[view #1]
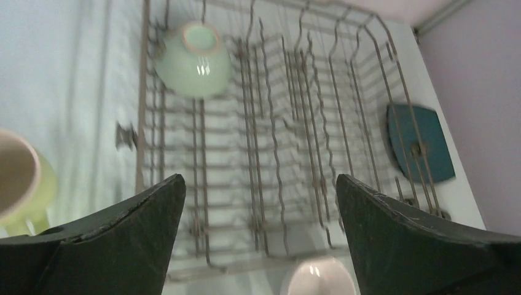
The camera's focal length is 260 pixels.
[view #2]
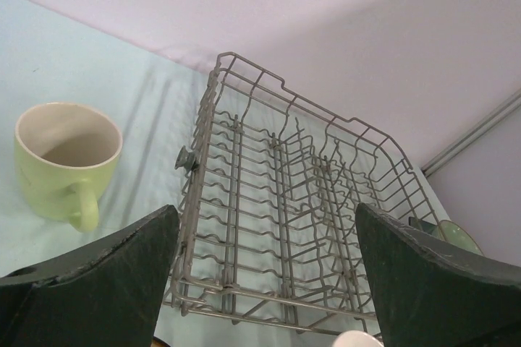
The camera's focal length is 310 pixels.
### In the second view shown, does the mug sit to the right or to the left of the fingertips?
Left

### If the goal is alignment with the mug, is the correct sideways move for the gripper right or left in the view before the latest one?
Left

